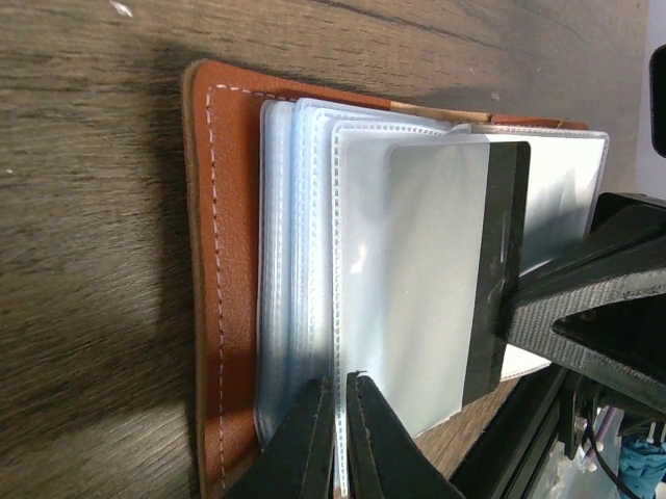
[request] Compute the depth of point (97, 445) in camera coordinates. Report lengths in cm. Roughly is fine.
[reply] 7 cm
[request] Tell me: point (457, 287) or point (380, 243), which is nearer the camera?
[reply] point (380, 243)
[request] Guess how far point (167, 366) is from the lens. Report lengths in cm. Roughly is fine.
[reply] 7 cm
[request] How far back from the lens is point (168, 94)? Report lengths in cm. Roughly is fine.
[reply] 7 cm
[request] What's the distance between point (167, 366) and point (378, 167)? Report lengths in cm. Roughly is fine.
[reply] 6 cm
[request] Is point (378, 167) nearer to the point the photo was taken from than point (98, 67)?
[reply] nope
